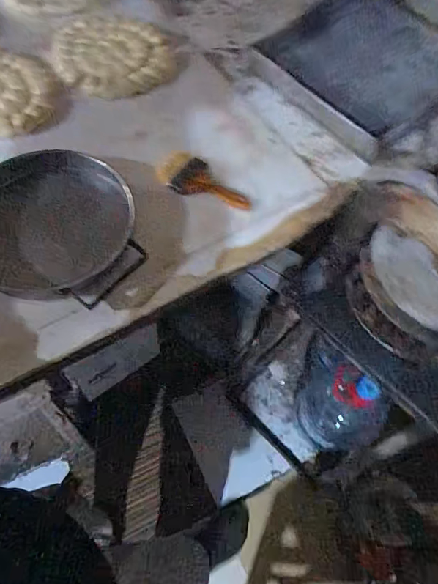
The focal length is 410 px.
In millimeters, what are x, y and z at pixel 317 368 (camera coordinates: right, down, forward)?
(367, 287, 1525)

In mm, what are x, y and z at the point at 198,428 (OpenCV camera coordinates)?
(-76, 513, 1537)

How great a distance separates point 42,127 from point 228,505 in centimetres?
130.3

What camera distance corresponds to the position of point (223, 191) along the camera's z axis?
33.94 inches

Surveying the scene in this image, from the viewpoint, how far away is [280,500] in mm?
1465

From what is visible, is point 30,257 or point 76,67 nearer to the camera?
point 30,257

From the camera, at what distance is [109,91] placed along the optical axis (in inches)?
39.70

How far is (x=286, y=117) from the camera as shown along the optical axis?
95.2 centimetres

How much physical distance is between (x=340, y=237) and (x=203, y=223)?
1.042ft

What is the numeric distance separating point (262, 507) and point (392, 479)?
0.449 m

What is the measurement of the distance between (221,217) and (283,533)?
115.0cm

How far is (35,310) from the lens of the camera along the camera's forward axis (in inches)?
28.46

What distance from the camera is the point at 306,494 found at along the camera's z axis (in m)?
1.436

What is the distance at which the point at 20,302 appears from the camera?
72.3 centimetres

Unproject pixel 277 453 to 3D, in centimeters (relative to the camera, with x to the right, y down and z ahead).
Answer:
(21.2, 58.8, 149.0)

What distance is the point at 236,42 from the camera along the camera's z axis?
3.847ft

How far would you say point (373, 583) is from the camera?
49.74 inches

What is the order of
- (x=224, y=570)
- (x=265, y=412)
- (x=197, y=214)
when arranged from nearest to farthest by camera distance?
(x=197, y=214) < (x=224, y=570) < (x=265, y=412)

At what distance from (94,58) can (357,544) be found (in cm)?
160.9

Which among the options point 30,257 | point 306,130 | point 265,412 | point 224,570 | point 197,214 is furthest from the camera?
point 265,412

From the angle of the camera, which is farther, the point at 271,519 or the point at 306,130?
the point at 271,519

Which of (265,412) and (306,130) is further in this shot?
(265,412)

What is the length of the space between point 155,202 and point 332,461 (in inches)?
43.91
